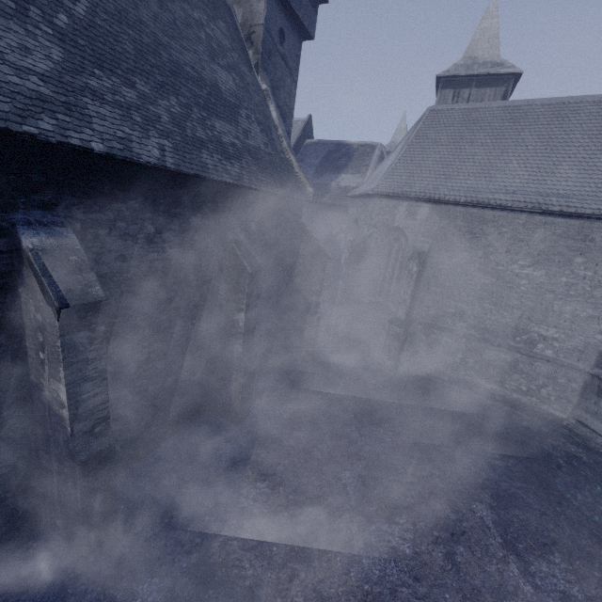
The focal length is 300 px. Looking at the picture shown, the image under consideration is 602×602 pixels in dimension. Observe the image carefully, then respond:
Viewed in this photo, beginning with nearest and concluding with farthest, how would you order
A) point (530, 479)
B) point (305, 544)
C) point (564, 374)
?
1. point (305, 544)
2. point (530, 479)
3. point (564, 374)

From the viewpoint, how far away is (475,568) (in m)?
6.17

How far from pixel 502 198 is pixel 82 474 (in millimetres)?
14610

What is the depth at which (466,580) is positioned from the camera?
593cm

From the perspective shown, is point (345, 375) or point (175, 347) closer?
point (175, 347)

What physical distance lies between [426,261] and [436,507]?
9.20m

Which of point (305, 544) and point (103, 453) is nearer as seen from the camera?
point (103, 453)

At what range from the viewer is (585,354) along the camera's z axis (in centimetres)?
1072

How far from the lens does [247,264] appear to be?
7844mm

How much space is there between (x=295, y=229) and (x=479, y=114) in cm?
1022

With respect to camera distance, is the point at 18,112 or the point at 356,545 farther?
the point at 356,545

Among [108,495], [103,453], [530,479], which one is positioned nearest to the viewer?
[103,453]

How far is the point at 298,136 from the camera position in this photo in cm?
2278

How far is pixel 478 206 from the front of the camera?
11.8 metres

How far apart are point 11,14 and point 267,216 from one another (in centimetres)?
654

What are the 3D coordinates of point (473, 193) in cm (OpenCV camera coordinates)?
(690, -430, 1203)

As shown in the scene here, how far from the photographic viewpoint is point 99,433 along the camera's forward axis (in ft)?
16.7

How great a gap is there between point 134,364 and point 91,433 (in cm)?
190

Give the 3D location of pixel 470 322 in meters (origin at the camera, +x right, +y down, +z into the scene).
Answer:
(7.16, 0.89, 12.70)

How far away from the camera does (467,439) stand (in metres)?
10.0

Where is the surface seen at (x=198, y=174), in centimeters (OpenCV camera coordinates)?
(-216, -268, 637)

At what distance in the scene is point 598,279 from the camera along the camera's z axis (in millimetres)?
10227

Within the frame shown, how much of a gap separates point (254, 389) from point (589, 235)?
12738 mm
